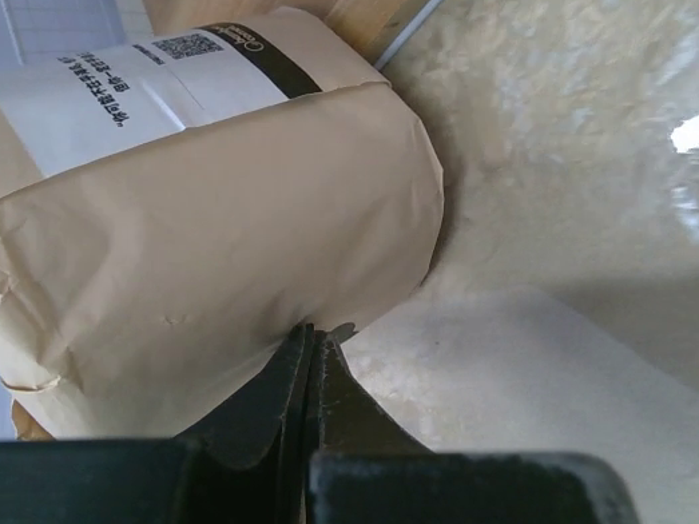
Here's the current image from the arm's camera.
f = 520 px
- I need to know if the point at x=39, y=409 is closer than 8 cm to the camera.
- no
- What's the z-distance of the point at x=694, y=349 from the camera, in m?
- 0.117 m
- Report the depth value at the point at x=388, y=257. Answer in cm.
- 14.8 cm
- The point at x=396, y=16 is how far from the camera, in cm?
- 15.2 cm
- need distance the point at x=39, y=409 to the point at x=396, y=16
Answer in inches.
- 5.4 in
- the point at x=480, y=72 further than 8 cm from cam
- yes
